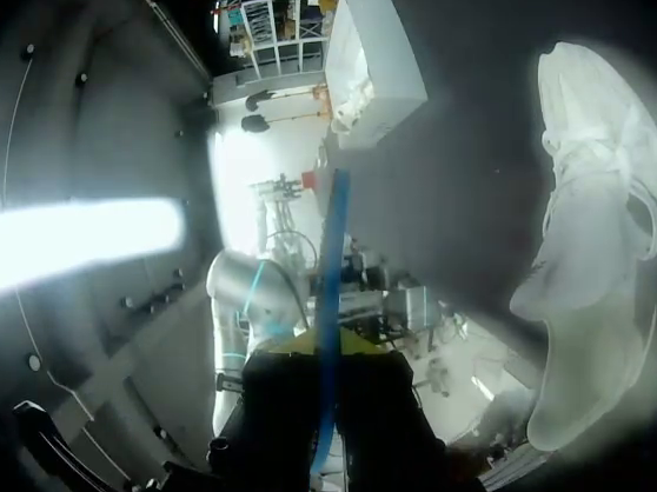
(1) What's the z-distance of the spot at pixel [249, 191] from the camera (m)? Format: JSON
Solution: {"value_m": 1.70}
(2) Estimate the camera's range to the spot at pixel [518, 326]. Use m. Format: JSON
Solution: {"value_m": 0.24}
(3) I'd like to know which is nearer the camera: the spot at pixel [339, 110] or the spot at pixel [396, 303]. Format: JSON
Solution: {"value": "spot at pixel [339, 110]"}
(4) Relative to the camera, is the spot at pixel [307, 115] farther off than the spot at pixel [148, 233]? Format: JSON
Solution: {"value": true}
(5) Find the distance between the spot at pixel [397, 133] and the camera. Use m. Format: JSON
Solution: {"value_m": 0.51}
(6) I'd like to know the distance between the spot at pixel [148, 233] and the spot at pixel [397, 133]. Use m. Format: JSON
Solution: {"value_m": 2.94}
